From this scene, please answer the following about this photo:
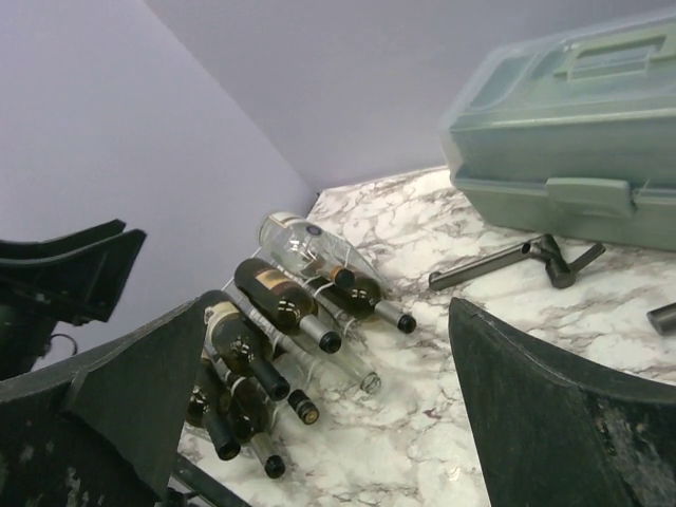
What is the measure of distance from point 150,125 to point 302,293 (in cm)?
51.6

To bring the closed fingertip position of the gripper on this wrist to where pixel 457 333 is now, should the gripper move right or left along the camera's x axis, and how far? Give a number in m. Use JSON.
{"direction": "right", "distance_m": 0.044}

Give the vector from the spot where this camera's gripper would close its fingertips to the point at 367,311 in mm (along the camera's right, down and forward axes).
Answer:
(47, 68, 519)

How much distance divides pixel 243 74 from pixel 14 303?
728 millimetres

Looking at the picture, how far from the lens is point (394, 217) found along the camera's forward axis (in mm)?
867

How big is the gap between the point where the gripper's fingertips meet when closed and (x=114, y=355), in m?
0.072

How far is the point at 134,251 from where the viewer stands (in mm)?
377

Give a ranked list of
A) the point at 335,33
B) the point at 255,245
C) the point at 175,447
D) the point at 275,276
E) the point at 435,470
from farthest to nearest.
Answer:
the point at 255,245 → the point at 335,33 → the point at 275,276 → the point at 435,470 → the point at 175,447

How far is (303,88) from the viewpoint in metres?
0.880

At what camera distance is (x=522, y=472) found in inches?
3.54

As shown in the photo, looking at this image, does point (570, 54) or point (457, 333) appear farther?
point (570, 54)

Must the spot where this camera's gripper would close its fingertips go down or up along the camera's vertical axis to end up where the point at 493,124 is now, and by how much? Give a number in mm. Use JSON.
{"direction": "up", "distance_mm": 186}

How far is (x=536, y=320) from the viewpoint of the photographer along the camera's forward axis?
546mm

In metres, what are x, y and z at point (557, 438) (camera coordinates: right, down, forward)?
(0.040, 0.034, 0.075)

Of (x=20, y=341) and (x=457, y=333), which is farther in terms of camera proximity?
(x=20, y=341)

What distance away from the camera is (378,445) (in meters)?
0.564

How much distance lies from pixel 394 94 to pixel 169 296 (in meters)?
0.611

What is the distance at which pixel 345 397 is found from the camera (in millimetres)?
646

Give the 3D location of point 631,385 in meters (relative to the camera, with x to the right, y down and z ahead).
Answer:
(0.052, 0.023, 0.074)

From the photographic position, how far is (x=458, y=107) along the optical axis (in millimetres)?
593

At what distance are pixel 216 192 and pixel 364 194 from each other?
0.345m

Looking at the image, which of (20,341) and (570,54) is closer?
(20,341)

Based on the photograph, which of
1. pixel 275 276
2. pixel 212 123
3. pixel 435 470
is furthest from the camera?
pixel 212 123

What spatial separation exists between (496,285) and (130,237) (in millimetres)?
492

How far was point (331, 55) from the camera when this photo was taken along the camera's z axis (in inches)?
30.91

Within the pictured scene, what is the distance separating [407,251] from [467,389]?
655mm

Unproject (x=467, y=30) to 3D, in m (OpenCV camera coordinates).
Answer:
(0.197, -0.353, 0.640)
